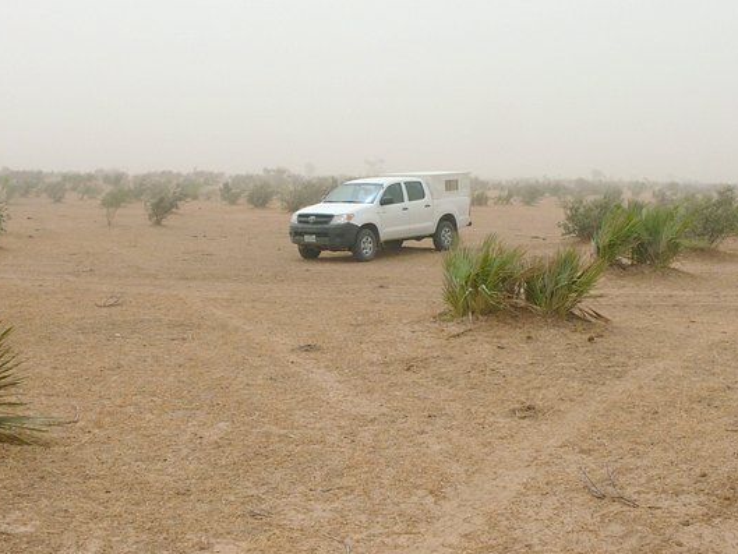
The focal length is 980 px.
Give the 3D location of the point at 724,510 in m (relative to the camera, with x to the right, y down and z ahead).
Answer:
(2.15, 1.41, 5.91)

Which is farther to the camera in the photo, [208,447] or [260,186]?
[260,186]

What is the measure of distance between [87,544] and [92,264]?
15.0 m

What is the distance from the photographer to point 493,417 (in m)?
8.11

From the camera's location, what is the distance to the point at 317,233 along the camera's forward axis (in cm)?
2054

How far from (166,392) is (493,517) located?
3.91 metres

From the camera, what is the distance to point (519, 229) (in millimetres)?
31683

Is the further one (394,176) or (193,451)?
(394,176)

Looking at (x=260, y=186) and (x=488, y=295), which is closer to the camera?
(x=488, y=295)

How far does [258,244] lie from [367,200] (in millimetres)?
4960

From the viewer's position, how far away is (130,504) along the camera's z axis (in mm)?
5977

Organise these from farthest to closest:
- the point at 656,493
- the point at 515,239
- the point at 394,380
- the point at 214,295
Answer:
the point at 515,239 > the point at 214,295 > the point at 394,380 > the point at 656,493

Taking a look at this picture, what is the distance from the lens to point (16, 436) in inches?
273

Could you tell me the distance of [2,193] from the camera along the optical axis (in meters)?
49.9

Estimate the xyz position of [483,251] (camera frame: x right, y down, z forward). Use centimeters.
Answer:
(139, -30, 1188)

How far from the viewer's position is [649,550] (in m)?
5.33

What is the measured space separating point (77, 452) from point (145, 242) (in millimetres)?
19060

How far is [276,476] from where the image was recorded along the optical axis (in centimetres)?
661

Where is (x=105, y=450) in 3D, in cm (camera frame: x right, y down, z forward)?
(-188, 123, 704)

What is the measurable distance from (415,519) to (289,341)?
580 cm

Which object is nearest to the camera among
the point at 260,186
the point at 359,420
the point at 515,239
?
the point at 359,420

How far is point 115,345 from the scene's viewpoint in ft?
36.0

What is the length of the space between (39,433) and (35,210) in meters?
35.1
